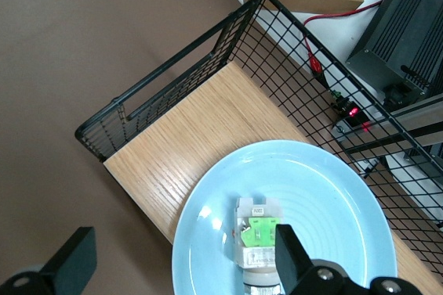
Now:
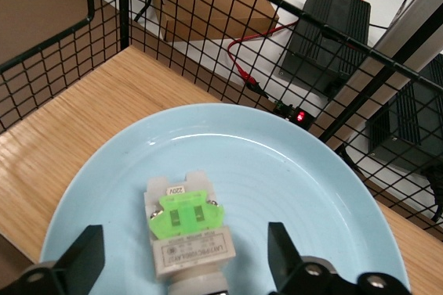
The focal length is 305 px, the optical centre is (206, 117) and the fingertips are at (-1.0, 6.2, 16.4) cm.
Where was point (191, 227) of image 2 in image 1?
[266, 242]
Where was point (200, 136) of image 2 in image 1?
[277, 160]
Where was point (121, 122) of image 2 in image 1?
[220, 137]
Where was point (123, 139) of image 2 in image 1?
[225, 161]
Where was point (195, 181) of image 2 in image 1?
[271, 205]
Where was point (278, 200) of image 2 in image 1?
[322, 220]
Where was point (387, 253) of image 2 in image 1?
[388, 271]
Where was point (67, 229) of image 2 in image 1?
[187, 222]
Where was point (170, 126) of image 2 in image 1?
[258, 151]
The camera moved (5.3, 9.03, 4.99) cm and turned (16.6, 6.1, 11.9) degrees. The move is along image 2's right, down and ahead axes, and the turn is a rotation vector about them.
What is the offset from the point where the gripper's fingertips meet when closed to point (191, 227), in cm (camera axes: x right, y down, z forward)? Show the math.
Match in image 1: (266, 242)
Lens distortion: small
Without the rotation = (266, 242) rotated by (-16.6, -6.1, -11.9) degrees = (279, 342)
Shift in y = 342 - 227 = 115 px
Pixels from centre = 342 - 117 = 225 px
Depth = (focal length * move down - pixels from centre * move ahead) / shift = (305 * 9.03 - 225 * 4.99) / 115 = (2754.15 - 1122.75) / 115 = 1631.4 / 115 = 14.2 cm
Right of the camera = (x - centre x) * depth / focal length = (191 - 206) * 14.2 / 305 = -0.7 cm
Down from the camera = (y - centre y) * depth / focal length = (227 - 117) * 14.2 / 305 = 5.1 cm
From the fingertips = (right, down, depth) - fingertips = (-0.7, 5.1, 14.2) - (-1.0, 6.2, 16.4) = (0.3, -1.1, -2.2) cm
Between the fingers? maybe
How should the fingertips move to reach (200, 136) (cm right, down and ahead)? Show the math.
Match in image 1: (277, 160)
Lens distortion: small
Without the rotation = (277, 160) rotated by (-16.6, -6.1, -11.9) degrees = (265, 240)
Shift in y = 240 - 136 = 104 px
Pixels from centre = 240 - 117 = 123 px
Depth = (focal length * move down - pixels from centre * move ahead) / shift = (305 * 9.03 - 123 * 4.99) / 104 = (2754.15 - 613.77) / 104 = 2140.38 / 104 = 20.6 cm
Right of the camera = (x - centre x) * depth / focal length = (200 - 206) * 20.6 / 305 = -0.4 cm
Down from the camera = (y - centre y) * depth / focal length = (136 - 117) * 20.6 / 305 = 1.3 cm
From the fingertips = (right, down, depth) - fingertips = (-0.4, 1.3, 20.6) - (-1.0, 6.2, 16.4) = (0.6, -4.9, 4.2) cm
Between the fingers? no
